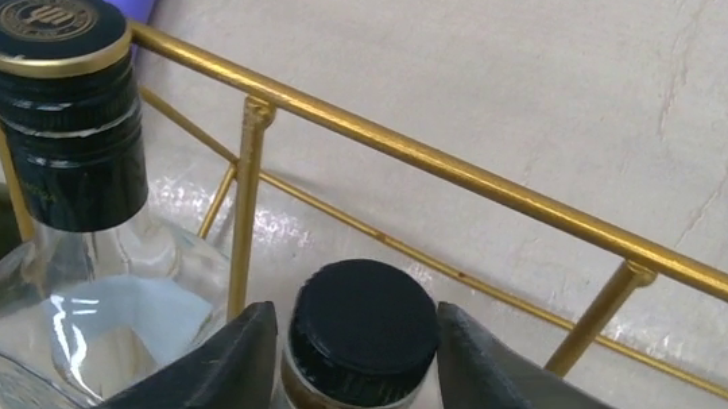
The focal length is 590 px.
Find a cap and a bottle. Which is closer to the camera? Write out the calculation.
Cap: pixel (364, 323), depth ≈ 10.8 cm
Bottle: pixel (91, 309), depth ≈ 15.4 cm
Compare the depths: 10.8 < 15.4
Closer to the camera: cap
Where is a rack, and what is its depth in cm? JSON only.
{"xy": [650, 262], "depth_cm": 11.0}
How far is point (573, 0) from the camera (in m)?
0.325
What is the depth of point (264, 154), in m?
0.342
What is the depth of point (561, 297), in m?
0.311
